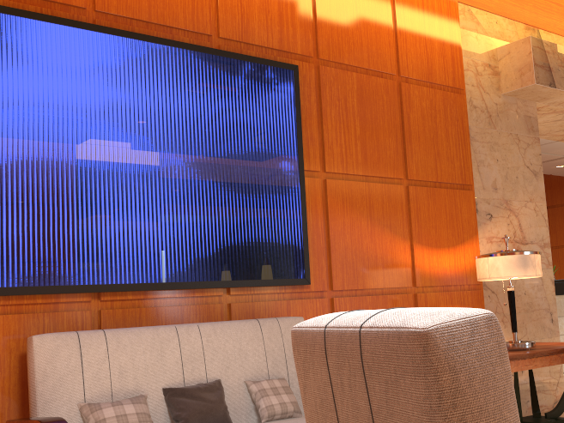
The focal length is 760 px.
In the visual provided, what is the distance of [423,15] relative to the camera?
598cm

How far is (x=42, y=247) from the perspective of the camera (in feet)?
12.8

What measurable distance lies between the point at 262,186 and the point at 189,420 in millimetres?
1558

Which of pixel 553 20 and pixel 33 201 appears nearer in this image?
pixel 33 201

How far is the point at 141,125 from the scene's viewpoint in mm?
4306

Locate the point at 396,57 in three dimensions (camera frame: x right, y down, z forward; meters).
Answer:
(0.87, -1.17, 5.75)

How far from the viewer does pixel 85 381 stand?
12.1 feet

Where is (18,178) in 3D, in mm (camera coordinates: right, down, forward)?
(-1297, -162, 3871)

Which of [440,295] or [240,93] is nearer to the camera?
[240,93]

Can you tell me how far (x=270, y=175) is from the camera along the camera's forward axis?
4.80 metres

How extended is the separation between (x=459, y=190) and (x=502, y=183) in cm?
64

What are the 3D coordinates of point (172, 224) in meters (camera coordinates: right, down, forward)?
(-0.61, 0.07, 4.34)

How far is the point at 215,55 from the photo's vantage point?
4668 millimetres

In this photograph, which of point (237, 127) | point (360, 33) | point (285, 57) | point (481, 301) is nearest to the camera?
point (237, 127)

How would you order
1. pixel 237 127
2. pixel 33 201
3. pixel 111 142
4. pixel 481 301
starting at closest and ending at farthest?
pixel 33 201
pixel 111 142
pixel 237 127
pixel 481 301

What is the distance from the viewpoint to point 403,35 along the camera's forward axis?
5797 mm

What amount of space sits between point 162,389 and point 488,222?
11.0 ft

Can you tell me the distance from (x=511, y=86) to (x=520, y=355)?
2653mm

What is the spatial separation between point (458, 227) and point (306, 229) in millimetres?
1576

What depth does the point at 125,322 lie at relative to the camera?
415 centimetres

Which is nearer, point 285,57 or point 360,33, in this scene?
point 285,57

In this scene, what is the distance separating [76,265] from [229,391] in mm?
1033

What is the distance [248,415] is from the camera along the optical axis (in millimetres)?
4120
